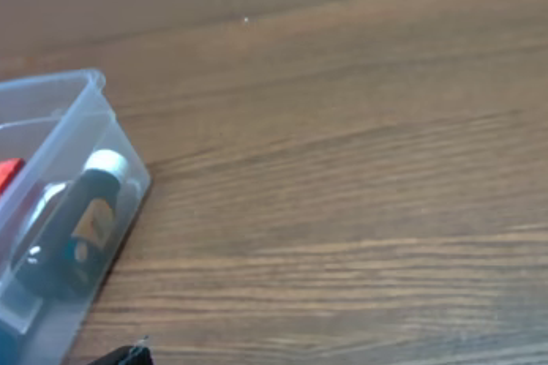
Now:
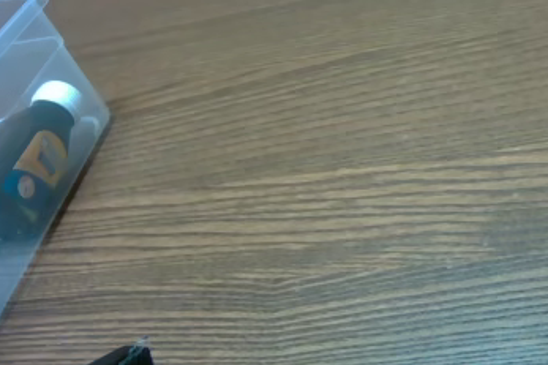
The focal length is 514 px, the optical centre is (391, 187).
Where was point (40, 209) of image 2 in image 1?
[91, 270]
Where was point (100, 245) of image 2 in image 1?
[144, 306]
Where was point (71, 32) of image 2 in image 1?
[111, 93]
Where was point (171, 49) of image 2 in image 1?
[205, 115]
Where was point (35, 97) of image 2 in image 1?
[88, 165]
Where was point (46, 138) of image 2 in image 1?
[98, 205]
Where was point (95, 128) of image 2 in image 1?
[137, 191]
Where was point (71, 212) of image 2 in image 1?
[117, 272]
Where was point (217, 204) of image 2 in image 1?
[251, 270]
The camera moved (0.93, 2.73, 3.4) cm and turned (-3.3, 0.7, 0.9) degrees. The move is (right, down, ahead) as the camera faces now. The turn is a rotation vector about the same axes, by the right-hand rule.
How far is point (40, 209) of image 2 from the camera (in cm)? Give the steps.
Match in image 1: (91, 270)
Lens distortion: small
Corrected for the turn = (91, 270) rotated by (3.3, -0.7, -0.9) degrees = (86, 245)
Shift in x = 86 - 40 = 46 px
Pixels from centre = 86 - 391 = -305 px
Depth = (focal length * move right - pixels from centre * move ahead) / shift = (514 * 0.93 - (-305) * 3.4) / 46 = (478.02 - (-1037)) / 46 = 1515.02 / 46 = 32.9 cm
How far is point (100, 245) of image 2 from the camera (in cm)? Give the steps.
Match in image 1: (144, 306)
Lens distortion: small
Corrected for the turn = (144, 306) rotated by (3.3, -0.7, -0.9) degrees = (141, 280)
Shift in x = 141 - 100 = 41 px
Pixels from centre = 141 - 391 = -250 px
Depth = (focal length * move right - pixels from centre * move ahead) / shift = (514 * 0.93 - (-250) * 3.4) / 41 = (478.02 - (-850)) / 41 = 1328.02 / 41 = 32.4 cm
